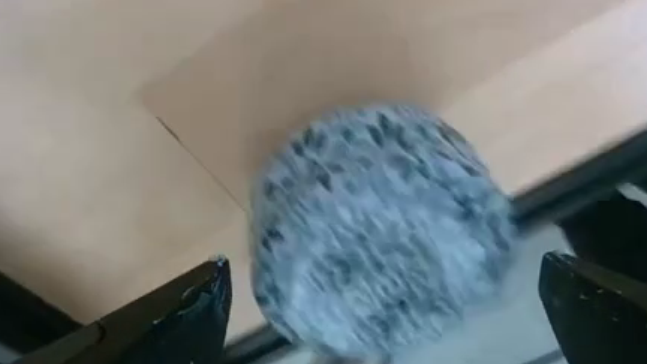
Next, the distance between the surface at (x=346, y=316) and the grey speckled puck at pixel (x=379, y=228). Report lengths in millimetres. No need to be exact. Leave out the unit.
25

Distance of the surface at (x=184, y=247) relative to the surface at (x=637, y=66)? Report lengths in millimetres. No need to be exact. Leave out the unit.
138

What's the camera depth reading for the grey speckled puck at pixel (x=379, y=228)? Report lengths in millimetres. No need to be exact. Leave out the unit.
97

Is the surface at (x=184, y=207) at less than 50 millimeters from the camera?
no

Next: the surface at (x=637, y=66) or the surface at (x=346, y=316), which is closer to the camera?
surface at (x=346, y=316)

